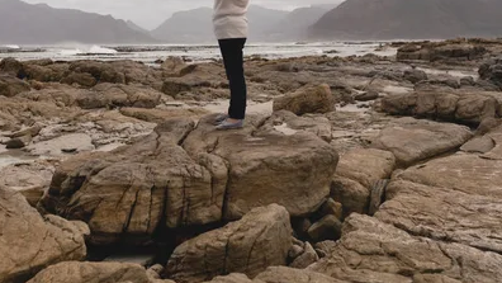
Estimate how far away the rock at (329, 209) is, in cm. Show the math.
Opposite edges: (316, 213), (343, 213)
Actual size ~ 34.4 cm
Size in the image = 343 - 316 = 27 px
Focal length ~ 460 px
Distance from the camera = focal length * actual size / size in the image = 460 * 34.4 / 27 = 586.1 cm
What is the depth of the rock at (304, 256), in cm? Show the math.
Opposite edges: (309, 242), (292, 267)
Actual size ~ 29.9 cm
Size in the image = sqrt((309 - 292)**2 + (267 - 242)**2) = 30 px
Distance from the camera = focal length * actual size / size in the image = 460 * 29.9 / 30 = 458.5 cm
